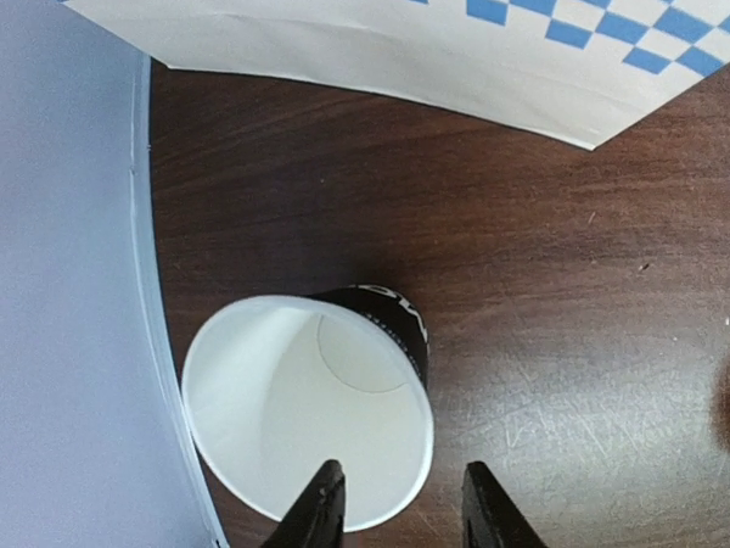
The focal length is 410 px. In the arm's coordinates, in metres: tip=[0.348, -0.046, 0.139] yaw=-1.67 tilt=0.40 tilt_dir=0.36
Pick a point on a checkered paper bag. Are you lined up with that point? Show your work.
Checkered paper bag: pixel (563, 51)
Where the gripper would land: (418, 440)
Error right in the picture ~ 0.042 m
Error up in the picture ~ 0.116 m
Picture right, in the arm's axes = (cos(yaw), sin(yaw)) = (cos(-1.67), sin(-1.67)) = (-0.099, -0.995)
Picture up, in the arm's axes = (-sin(yaw), cos(yaw)) = (0.995, -0.099)
Move = error right * picture right + error up * picture up = 0.042 * (-0.099, -0.995) + 0.116 * (0.995, -0.099) = (0.111, -0.053) m
Target = tip + move = (0.348, -0.046) + (0.111, -0.053) = (0.459, -0.099) m
Length of the move = sqrt(0.111**2 + (-0.053)**2) = 0.123 m
Lined up (within 0.02 m)? 0.123 >= 0.02, so no
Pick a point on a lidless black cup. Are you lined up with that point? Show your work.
Lidless black cup: pixel (331, 404)
Where the gripper would land: (418, 440)
Error right in the picture ~ -0.057 m
Error up in the picture ~ -0.026 m (as if seen from straight overhead; perspective puts the point's pixel above the landing spot)
Picture right, in the arm's axes = (cos(yaw), sin(yaw)) = (cos(-1.67), sin(-1.67)) = (-0.099, -0.995)
Picture up, in the arm's axes = (-sin(yaw), cos(yaw)) = (0.995, -0.099)
Move = error right * picture right + error up * picture up = -0.057 * (-0.099, -0.995) + (-0.026) * (0.995, -0.099) = (-0.020, 0.059) m
Target = tip + move = (0.348, -0.046) + (-0.020, 0.059) = (0.328, 0.013) m
Length of the move = sqrt((-0.020)**2 + 0.059**2) = 0.062 m
Lined up (within 0.02 m)? 0.062 >= 0.02, so no
